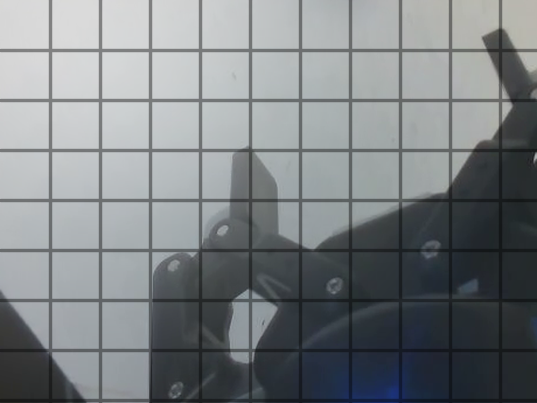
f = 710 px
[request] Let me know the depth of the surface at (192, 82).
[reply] From the look of it, the surface at (192, 82) is 0.513 m from the camera.
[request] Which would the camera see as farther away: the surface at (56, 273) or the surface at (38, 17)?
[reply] Given the surface at (56, 273) and the surface at (38, 17), the farther one from the lens is the surface at (56, 273).
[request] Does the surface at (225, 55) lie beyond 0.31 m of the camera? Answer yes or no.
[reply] Yes
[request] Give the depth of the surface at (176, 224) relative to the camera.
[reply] From the viewpoint of this photo, the surface at (176, 224) is 0.596 m away.
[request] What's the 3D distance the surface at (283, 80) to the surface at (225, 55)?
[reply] The vector from the surface at (283, 80) to the surface at (225, 55) has a length of 0.043 m.
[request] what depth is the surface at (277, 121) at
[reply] The picture puts the surface at (277, 121) at a depth of 0.523 m.
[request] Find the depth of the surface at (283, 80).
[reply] The z-distance from the camera to the surface at (283, 80) is 0.502 m.
